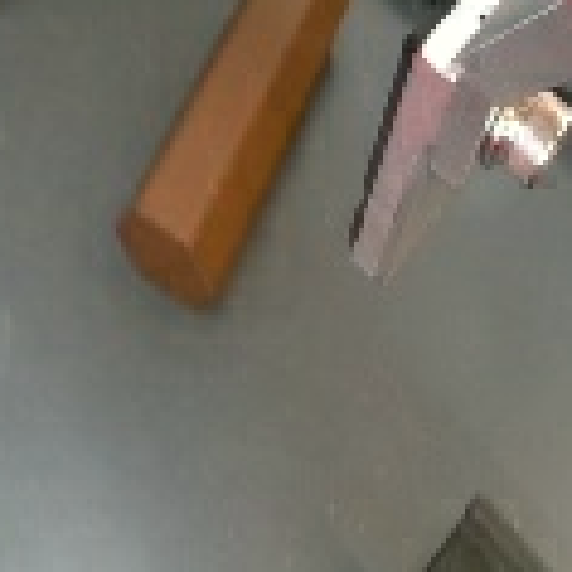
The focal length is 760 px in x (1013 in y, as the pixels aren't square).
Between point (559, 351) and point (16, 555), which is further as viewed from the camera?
point (559, 351)

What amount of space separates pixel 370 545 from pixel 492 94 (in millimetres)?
125

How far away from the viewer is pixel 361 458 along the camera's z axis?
22.0 cm

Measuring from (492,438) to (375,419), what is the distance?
32 millimetres

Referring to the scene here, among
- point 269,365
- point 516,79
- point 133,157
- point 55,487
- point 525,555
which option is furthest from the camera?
point 133,157

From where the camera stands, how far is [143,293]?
0.228 metres

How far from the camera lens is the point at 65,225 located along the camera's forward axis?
0.765 feet

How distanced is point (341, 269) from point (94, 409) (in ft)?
0.269

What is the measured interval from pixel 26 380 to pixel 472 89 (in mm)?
151

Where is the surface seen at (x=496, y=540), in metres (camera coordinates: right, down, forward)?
(0.044, 0.041, 0.178)

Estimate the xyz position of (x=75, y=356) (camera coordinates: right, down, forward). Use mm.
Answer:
(-62, 16, 218)

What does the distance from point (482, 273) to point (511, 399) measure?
0.101 feet

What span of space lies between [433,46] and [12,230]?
0.162 m

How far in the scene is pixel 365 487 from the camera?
217mm

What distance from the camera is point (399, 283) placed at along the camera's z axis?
0.242 metres

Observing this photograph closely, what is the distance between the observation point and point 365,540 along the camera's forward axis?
0.211m

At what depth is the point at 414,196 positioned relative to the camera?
12.5 cm

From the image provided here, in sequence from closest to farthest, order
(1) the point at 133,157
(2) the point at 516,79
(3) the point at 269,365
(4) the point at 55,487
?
(2) the point at 516,79
(4) the point at 55,487
(3) the point at 269,365
(1) the point at 133,157

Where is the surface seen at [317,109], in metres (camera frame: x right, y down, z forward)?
(0.010, -0.046, 0.263)

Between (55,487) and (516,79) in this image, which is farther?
(55,487)

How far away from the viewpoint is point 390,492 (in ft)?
0.712

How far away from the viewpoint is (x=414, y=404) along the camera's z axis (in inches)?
8.95

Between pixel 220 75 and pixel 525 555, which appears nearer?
pixel 525 555
